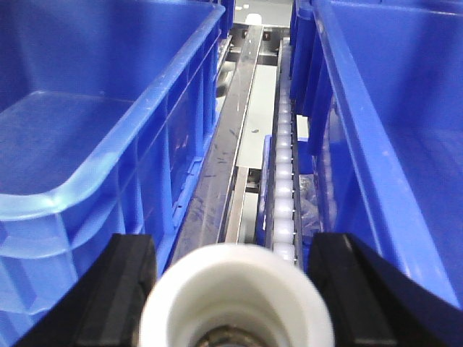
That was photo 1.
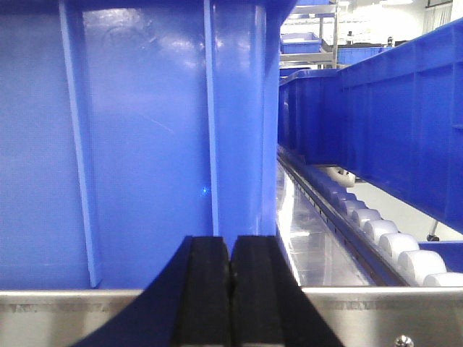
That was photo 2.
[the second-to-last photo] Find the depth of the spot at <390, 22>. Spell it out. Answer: Fifty-one centimetres.
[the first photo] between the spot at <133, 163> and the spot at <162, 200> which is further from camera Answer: The spot at <162, 200>.
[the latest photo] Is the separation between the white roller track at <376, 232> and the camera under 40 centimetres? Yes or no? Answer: Yes.
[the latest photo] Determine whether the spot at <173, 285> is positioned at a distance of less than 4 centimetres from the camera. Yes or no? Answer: No.
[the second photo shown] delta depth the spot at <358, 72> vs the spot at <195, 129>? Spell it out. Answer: Thirty-two centimetres.
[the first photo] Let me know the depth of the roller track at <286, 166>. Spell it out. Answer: Fifty-one centimetres.
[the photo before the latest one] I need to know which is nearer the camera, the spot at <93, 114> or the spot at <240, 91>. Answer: The spot at <93, 114>.
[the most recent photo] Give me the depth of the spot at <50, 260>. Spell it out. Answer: Twenty-two centimetres.
